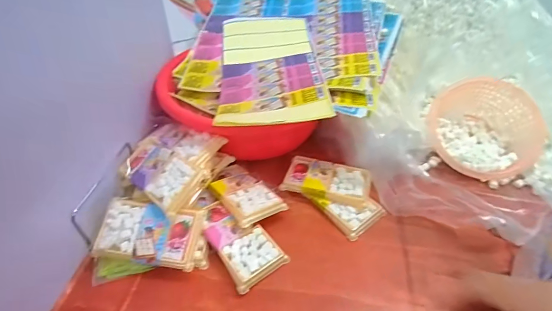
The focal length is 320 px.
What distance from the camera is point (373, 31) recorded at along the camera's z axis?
614 mm

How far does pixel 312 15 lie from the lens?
2.224 ft

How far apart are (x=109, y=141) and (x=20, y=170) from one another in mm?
191

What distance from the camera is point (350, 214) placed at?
1.580 feet

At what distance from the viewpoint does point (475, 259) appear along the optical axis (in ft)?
1.43

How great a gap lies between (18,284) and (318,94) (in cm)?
54.4

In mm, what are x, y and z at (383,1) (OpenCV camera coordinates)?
(231, -332, 700)

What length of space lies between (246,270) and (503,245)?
356 millimetres

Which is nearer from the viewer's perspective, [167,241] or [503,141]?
[167,241]

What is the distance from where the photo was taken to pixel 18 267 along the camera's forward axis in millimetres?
506

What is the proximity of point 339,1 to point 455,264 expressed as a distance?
1.806 feet

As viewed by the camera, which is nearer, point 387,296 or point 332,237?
point 387,296

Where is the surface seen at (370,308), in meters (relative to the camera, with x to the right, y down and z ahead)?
(0.113, 0.184, 0.390)

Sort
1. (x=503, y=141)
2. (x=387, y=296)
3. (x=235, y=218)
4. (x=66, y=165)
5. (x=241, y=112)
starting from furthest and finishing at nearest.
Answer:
(x=66, y=165), (x=503, y=141), (x=241, y=112), (x=235, y=218), (x=387, y=296)

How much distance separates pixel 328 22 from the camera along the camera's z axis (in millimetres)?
658

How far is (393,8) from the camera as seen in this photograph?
704 mm

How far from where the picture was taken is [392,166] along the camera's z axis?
0.48 metres

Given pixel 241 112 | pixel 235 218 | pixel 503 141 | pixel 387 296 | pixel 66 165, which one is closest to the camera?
pixel 387 296

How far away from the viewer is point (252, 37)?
647 millimetres

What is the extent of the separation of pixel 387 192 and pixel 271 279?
212mm

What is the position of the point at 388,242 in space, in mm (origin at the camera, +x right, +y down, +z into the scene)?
(159, 123, 458)

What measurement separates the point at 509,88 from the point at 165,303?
2.019ft

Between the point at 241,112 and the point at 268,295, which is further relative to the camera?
the point at 241,112
